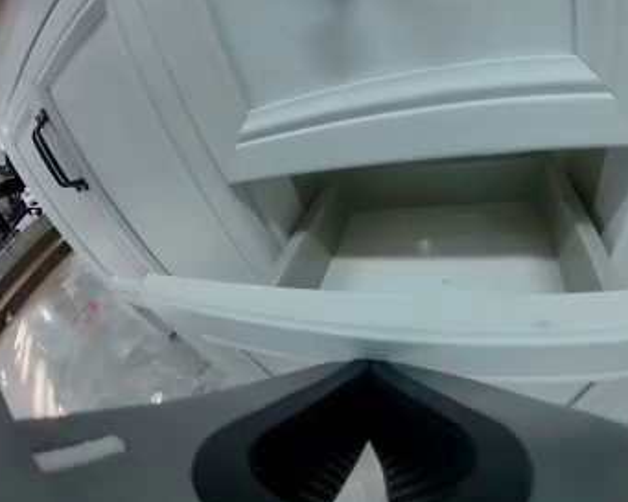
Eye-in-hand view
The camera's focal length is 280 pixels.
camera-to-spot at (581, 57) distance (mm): 73
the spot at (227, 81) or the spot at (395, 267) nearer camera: spot at (227, 81)
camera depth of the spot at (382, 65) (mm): 123
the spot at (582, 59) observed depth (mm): 73
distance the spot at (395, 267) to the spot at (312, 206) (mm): 109
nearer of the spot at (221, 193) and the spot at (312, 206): spot at (221, 193)
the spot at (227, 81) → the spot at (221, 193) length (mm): 102
